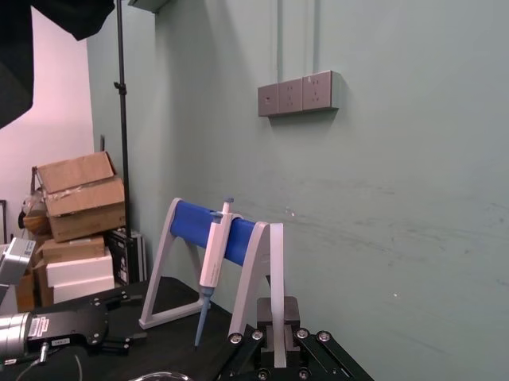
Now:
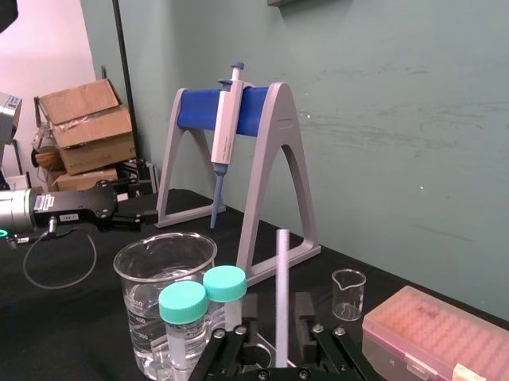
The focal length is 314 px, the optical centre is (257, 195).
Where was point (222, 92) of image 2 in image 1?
[213, 224]
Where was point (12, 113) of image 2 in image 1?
[27, 261]
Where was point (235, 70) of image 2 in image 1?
[225, 203]
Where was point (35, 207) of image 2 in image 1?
[29, 333]
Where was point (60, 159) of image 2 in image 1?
[47, 224]
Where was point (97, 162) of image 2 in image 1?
[85, 230]
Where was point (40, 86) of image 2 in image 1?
[40, 152]
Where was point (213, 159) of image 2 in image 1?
[201, 283]
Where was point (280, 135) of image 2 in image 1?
[263, 267]
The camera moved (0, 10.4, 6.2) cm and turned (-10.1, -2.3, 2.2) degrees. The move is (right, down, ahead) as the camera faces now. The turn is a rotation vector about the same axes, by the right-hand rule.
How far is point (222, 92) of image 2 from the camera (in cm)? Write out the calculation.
In image 1: (213, 224)
Lens distortion: small
With the camera's turn undone = (213, 224) rotated by (10.1, 2.3, -2.2) degrees = (226, 170)
Shift in y = 170 - 92 = 78 px
Pixels from centre = 170 - 195 = -25 px
Depth = (focal length * move down - pixels from centre * move ahead) / shift = (314 * 10.4 - (-25) * 6.2) / 78 = (3265.6 - (-155)) / 78 = 3420.6 / 78 = 43.9 cm
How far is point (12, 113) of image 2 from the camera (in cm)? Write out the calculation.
In image 1: (27, 261)
Lens distortion: small
With the camera's turn undone = (27, 261) rotated by (10.1, 2.3, -2.2) degrees = (52, 212)
Shift in y = 212 - 113 = 99 px
Pixels from centre = 212 - 195 = 17 px
Depth = (focal length * move down - pixels from centre * move ahead) / shift = (314 * 10.4 - 17 * 6.2) / 99 = (3265.6 - 105.4) / 99 = 3160.2 / 99 = 31.9 cm
